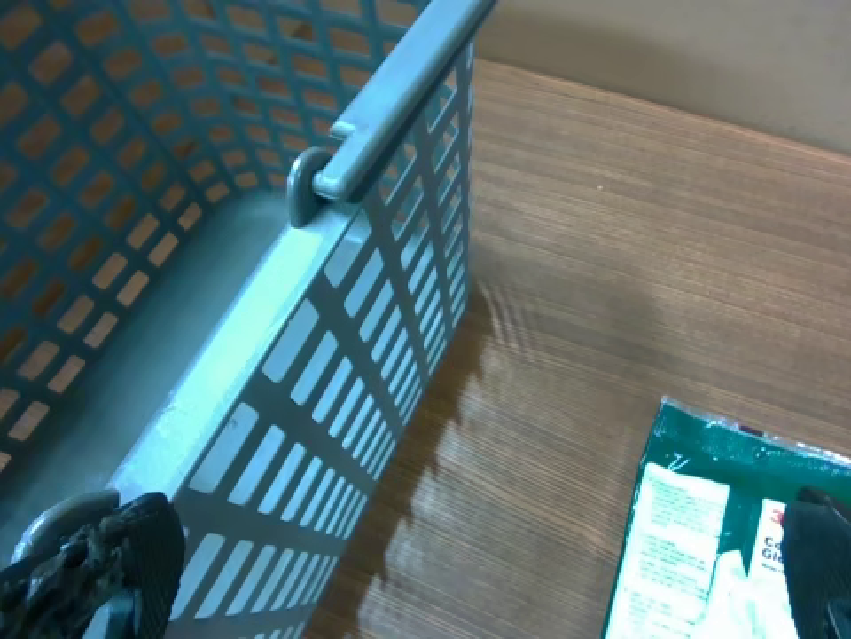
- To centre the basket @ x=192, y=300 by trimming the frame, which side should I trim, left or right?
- Right.
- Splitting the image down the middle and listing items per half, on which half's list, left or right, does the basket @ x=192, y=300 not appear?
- Right.
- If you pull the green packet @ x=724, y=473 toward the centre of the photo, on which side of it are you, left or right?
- Left.
